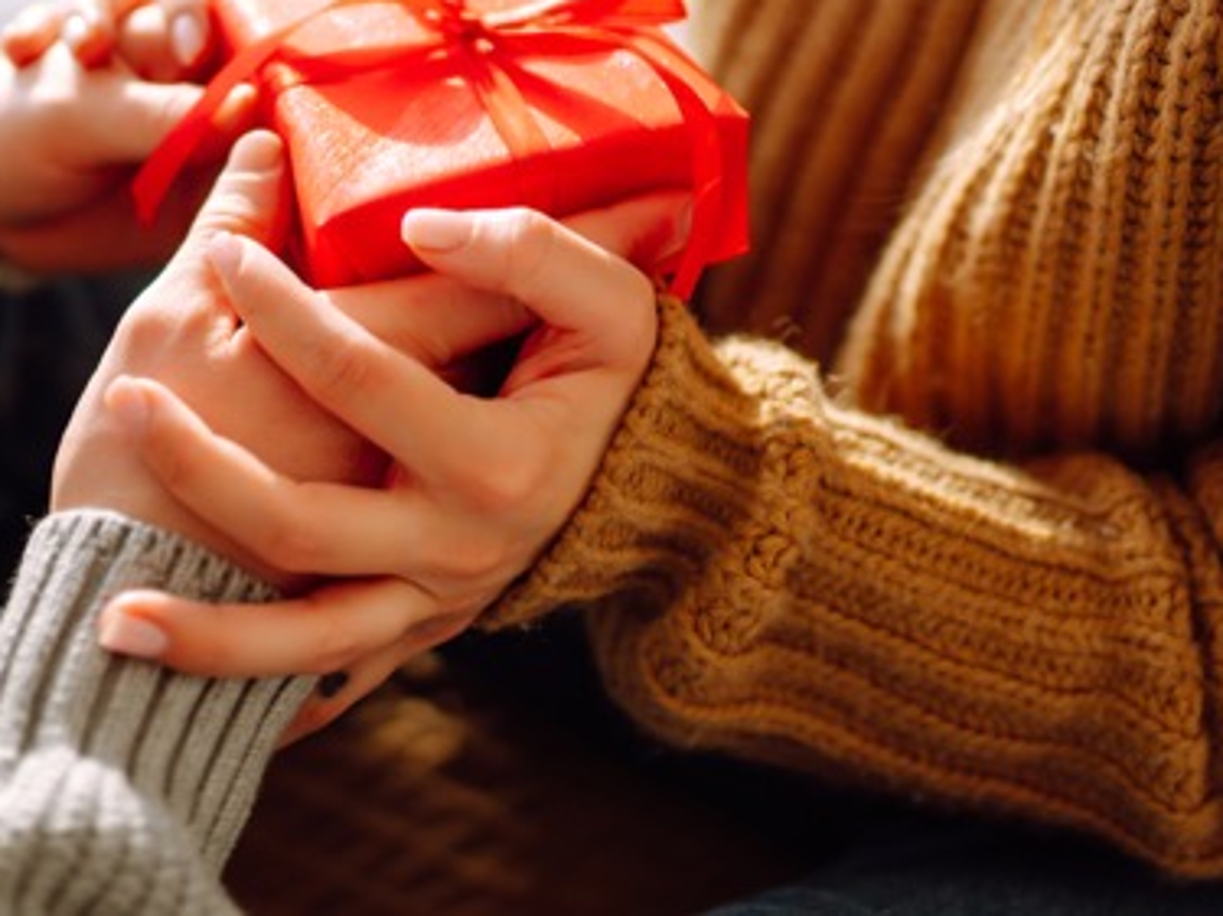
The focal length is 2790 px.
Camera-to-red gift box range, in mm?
794

